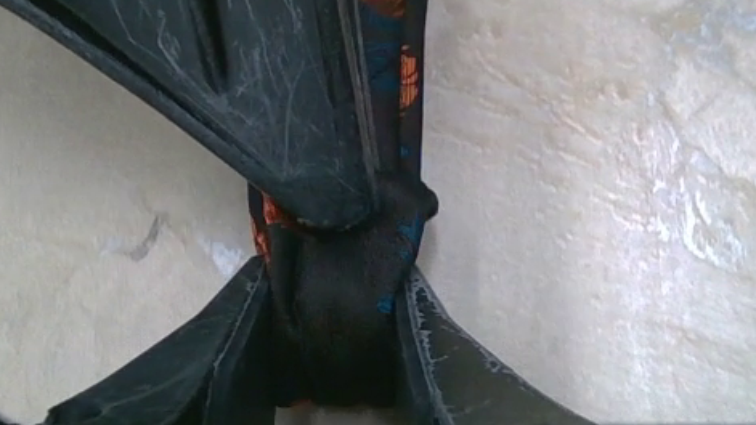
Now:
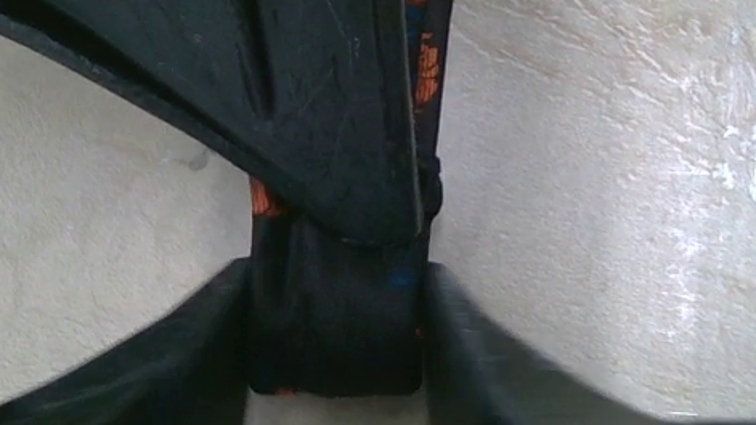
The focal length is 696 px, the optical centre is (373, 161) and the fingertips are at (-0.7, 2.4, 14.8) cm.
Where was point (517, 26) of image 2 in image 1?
[447, 102]
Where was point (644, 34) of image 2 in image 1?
[566, 101]
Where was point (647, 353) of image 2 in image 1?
[605, 414]
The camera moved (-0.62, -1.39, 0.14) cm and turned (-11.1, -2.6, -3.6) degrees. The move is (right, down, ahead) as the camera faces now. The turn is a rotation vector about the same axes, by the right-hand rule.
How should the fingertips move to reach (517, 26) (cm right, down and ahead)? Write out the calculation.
Match in image 1: (447, 102)
Lens distortion: small
Without the rotation = (447, 102) rotated by (11.1, 2.6, 3.6) degrees = (491, -33)
Parallax in y = -33 - 26 = -59 px
Pixels from centre = -33 - 161 = -194 px
Depth = (focal length × move down - pixels from centre × move ahead) / parallax = (696 × (-1.39) - (-194) × 0.14) / (-59) = (-967.44 - (-27.16)) / (-59) = -940.28 / (-59) = 15.9 cm
Right of the camera = (x - centre x) × depth / focal length = (517 - 373) × 15.9 / 696 = 3.3 cm
Down from the camera = (y - centre y) × depth / focal length = (26 - 161) × 15.9 / 696 = -3.1 cm
From the fingertips = (right, down, depth) - fingertips = (3.3, -3.1, 15.9) - (-0.7, 2.4, 14.8) = (4.0, -5.5, 1.1) cm
Between the fingers? no
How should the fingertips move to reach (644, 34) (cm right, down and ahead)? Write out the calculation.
Match in image 1: (566, 101)
Lens distortion: small
Without the rotation = (566, 101) rotated by (11.1, 2.6, 3.6) degrees = (616, -27)
Parallax in y = -27 - 34 = -61 px
Pixels from centre = -27 - 161 = -188 px
Depth = (focal length × move down - pixels from centre × move ahead) / parallax = (696 × (-1.39) - (-188) × 0.14) / (-61) = (-967.44 - (-26.32)) / (-61) = -941.12 / (-61) = 15.4 cm
Right of the camera = (x - centre x) × depth / focal length = (644 - 373) × 15.4 / 696 = 6.0 cm
Down from the camera = (y - centre y) × depth / focal length = (34 - 161) × 15.4 / 696 = -2.8 cm
From the fingertips = (right, down, depth) - fingertips = (6.0, -2.8, 15.4) - (-0.7, 2.4, 14.8) = (6.7, -5.2, 0.6) cm
Between the fingers? no
